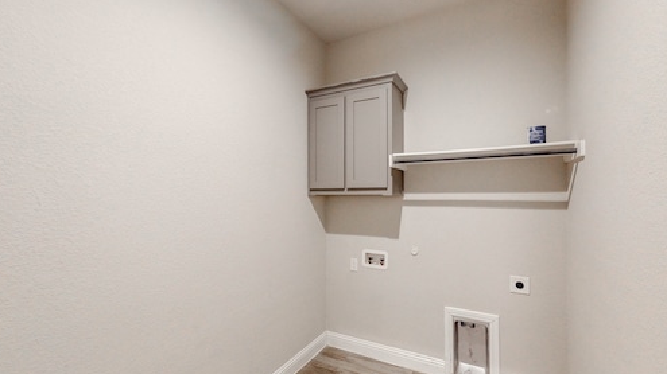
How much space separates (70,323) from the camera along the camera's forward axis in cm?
111

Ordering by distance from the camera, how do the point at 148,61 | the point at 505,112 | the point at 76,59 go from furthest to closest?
the point at 505,112, the point at 148,61, the point at 76,59

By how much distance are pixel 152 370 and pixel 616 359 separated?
1924mm

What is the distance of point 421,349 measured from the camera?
2070mm

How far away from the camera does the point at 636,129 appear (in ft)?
2.60

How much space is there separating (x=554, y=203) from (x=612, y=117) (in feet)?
2.86

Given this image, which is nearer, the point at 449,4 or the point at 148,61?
the point at 148,61

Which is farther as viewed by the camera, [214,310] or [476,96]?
[476,96]

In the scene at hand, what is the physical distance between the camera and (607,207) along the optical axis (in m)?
1.01

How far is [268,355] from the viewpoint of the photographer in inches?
76.0

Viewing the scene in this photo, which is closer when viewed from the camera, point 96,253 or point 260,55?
point 96,253

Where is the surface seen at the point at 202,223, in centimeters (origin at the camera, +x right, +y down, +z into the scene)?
(-69, 20, 157)

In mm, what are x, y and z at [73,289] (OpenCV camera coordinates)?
(-950, 385, 1119)

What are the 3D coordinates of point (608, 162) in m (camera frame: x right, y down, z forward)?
(1.09, -0.10, 1.01)

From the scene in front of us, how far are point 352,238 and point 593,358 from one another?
1.65 meters

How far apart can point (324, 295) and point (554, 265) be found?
1789 mm

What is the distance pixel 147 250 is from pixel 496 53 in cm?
240

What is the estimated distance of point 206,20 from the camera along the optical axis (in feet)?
5.33

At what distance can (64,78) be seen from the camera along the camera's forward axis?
112 cm

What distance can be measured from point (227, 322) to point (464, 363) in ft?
5.68

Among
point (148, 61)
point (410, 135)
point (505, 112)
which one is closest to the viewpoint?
point (148, 61)

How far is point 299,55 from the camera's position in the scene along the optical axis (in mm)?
2309

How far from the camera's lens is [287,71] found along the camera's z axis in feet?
7.14
